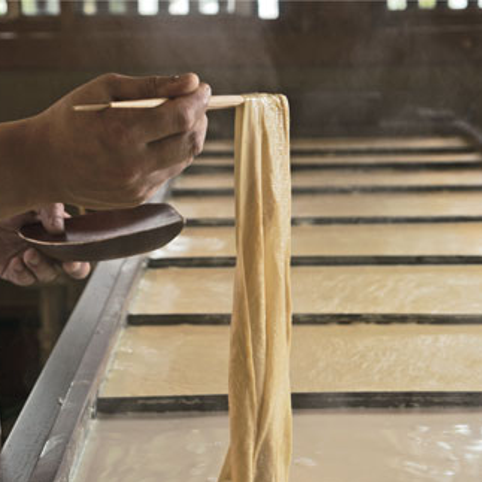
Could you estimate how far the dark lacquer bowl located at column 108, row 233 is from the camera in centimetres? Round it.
101 centimeters

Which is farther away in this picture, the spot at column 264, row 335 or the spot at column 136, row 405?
the spot at column 136, row 405

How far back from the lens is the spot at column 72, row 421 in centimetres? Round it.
97 centimeters

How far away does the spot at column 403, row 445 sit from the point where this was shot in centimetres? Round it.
100 centimeters

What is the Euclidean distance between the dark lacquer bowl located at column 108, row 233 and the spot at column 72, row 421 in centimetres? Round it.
15 centimeters

